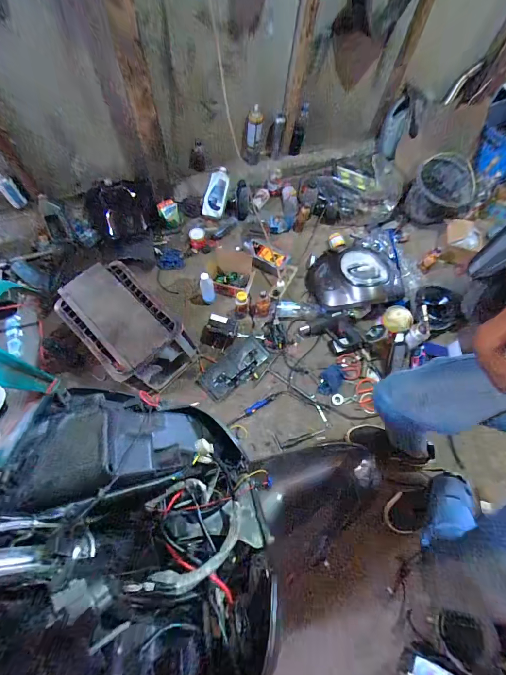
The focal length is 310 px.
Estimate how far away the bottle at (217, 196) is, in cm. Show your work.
Endpoints: (221, 166), (212, 219)
Real span: about 26.8 cm
Span in pixels = sqrt((221 - 212)^2 + (219 - 166)^2) = 54 px
Depth = focal length * real span / span in pixels = 310 * 26.8 / 54 = 153.9 cm
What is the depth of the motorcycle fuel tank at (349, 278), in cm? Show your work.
Endpoints: (305, 285), (399, 269)
Real span: about 41.6 cm
Span in pixels = sqrt((399 - 305)^2 + (285 - 269)^2) = 95 px
Depth = focal length * real span / span in pixels = 310 * 41.6 / 95 = 135.7 cm
